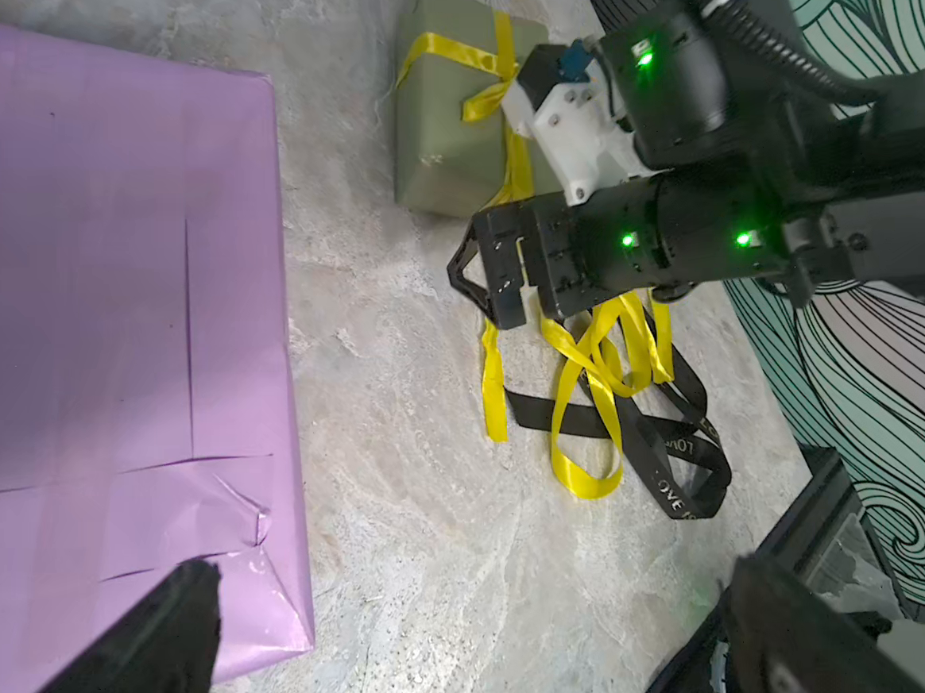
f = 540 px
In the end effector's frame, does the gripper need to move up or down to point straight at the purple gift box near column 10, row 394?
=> For pointing at the purple gift box near column 10, row 394, the required vertical shift in the tool frame is down.
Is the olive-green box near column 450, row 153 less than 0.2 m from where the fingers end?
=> nope
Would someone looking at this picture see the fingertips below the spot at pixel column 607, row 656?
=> Nope.
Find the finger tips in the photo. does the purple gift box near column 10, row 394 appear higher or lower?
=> The purple gift box near column 10, row 394 is higher in the photo.
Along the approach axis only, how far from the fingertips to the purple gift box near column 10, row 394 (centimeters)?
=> The axial distance from the jaws to the purple gift box near column 10, row 394 is 7.8 cm.
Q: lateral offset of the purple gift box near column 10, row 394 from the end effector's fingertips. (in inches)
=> The TCP must translate sideways to align with the purple gift box near column 10, row 394, by 6.0 in to the left.
